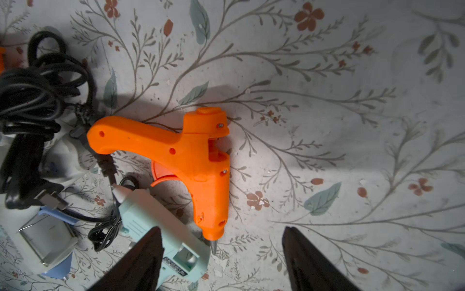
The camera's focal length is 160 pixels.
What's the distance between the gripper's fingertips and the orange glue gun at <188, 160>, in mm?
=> About 55 millimetres.
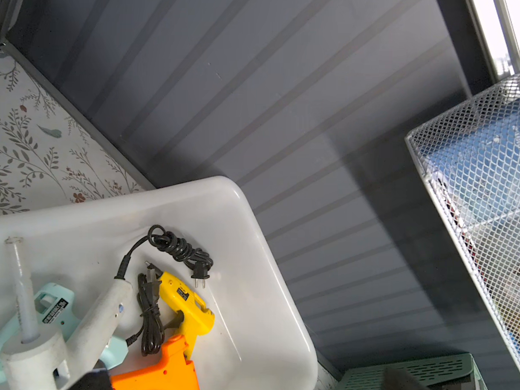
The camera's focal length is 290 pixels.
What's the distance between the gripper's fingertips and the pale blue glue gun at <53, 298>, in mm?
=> About 280 millimetres.
